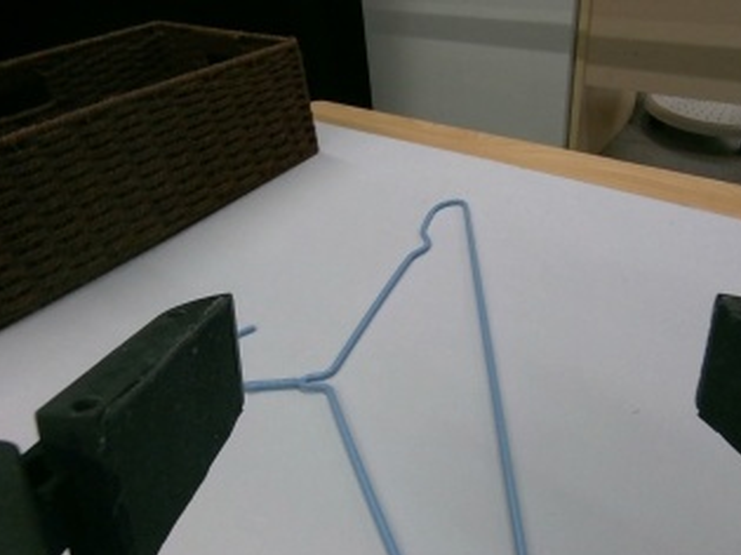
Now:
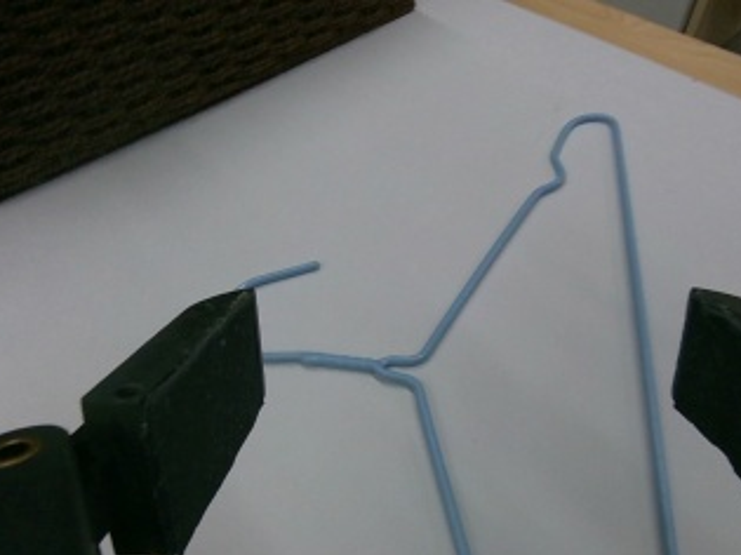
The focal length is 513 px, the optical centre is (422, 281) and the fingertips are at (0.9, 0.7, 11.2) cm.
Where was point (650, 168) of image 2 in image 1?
[491, 229]
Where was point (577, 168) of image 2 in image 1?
[439, 237]
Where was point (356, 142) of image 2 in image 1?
[278, 245]
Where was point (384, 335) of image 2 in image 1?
[305, 363]
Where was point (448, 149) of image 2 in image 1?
[345, 239]
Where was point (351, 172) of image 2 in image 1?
[275, 265]
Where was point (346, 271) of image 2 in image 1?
[275, 327]
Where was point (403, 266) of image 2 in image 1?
[316, 318]
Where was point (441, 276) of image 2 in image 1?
[343, 319]
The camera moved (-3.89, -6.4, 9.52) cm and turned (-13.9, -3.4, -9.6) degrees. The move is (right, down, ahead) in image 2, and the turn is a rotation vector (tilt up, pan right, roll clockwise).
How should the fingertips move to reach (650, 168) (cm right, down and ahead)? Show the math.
In image 1: (491, 229)
Lens distortion: small
With the camera's turn undone = (491, 229) rotated by (13.9, 3.4, 9.6) degrees = (546, 113)
Disparity in x = 546 − 650 = -104 px
Pixels from centre = 546 − 422 = 124 px
Depth = (focal length × move right − pixels from centre × move ahead) ÷ disparity = (513 × (-3.89) − 124 × 9.52) ÷ (-104) = (-1995.57 − 1180.48) ÷ (-104) = -3176.05 ÷ (-104) = 30.5 cm
Right of the camera = (x − centre x) × depth ÷ focal length = (650 − 422) × 30.5 ÷ 513 = 13.6 cm
Down from the camera = (y − centre y) × depth ÷ focal length = (168 − 281) × 30.5 ÷ 513 = -6.7 cm
From the fingertips = (right, down, depth) − fingertips = (13.6, -6.7, 30.5) − (0.9, 0.7, 11.2) = (12.7, -7.4, 19.3) cm
Between the fingers? no
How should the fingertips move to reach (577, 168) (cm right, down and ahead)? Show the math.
In image 1: (439, 237)
Lens distortion: small
With the camera's turn undone = (439, 237) rotated by (13.9, 3.4, 9.6) degrees = (490, 113)
Disparity in x = 490 − 577 = -87 px
Pixels from centre = 490 − 422 = 68 px
Depth = (focal length × move right − pixels from centre × move ahead) ÷ disparity = (513 × (-3.89) − 68 × 9.52) ÷ (-87) = (-1995.57 − 647.36) ÷ (-87) = -2642.93 ÷ (-87) = 30.4 cm
Right of the camera = (x − centre x) × depth ÷ focal length = (577 − 422) × 30.4 ÷ 513 = 9.2 cm
Down from the camera = (y − centre y) × depth ÷ focal length = (168 − 281) × 30.4 ÷ 513 = -6.7 cm
From the fingertips = (right, down, depth) − fingertips = (9.2, -6.7, 30.4) − (0.9, 0.7, 11.2) = (8.3, -7.4, 19.2) cm
Between the fingers? no
